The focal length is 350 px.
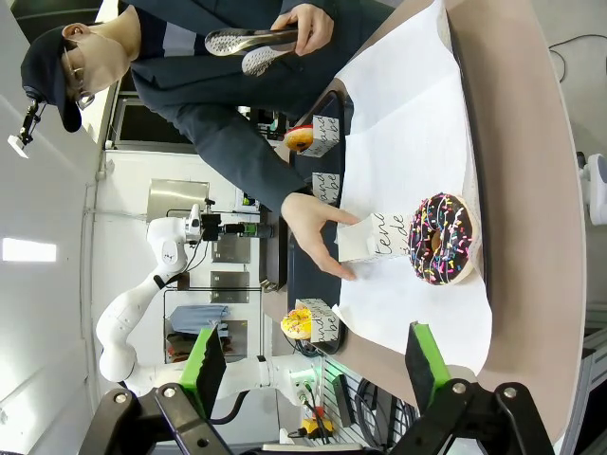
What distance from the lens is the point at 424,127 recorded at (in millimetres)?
361

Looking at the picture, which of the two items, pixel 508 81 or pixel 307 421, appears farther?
pixel 307 421

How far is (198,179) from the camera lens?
4.01m

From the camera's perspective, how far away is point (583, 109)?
0.69 m

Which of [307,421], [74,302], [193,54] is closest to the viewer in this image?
[193,54]

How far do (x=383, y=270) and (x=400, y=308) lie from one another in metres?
0.06

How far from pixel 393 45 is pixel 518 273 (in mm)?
288

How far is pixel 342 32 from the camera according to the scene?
56.7cm

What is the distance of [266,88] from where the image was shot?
2.082 ft

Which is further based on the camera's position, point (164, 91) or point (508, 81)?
point (164, 91)

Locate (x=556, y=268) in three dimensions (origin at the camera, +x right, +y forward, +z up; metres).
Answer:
(0.208, 0.225, -0.025)

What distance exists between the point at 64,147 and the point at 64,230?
33.63 inches

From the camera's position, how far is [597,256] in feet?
2.08

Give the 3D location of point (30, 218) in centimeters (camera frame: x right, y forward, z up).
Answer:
(-232.5, 237.0, 17.3)

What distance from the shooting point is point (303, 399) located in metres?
1.01

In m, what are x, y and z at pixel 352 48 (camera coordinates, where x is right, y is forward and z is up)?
(0.104, 0.594, 0.366)

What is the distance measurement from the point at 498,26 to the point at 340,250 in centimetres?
35.7

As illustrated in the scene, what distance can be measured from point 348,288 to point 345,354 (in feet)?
0.50

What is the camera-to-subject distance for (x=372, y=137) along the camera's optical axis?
473 millimetres

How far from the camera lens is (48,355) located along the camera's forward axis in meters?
2.55

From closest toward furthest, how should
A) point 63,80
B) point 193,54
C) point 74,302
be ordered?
1. point 63,80
2. point 193,54
3. point 74,302

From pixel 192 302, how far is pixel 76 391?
1.76 metres

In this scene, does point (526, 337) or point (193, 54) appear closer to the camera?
point (526, 337)
